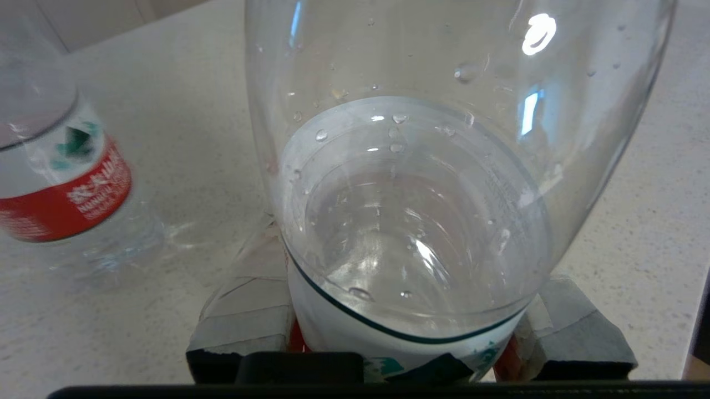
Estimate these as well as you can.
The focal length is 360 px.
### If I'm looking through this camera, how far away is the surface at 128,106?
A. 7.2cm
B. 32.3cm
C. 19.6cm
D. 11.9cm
B.

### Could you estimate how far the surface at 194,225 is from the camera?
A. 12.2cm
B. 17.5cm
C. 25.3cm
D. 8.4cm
C.

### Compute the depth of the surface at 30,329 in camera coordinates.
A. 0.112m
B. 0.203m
B.

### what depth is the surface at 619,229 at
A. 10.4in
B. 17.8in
A.

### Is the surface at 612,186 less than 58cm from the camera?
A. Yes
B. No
A.

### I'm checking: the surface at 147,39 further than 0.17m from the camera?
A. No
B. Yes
B.

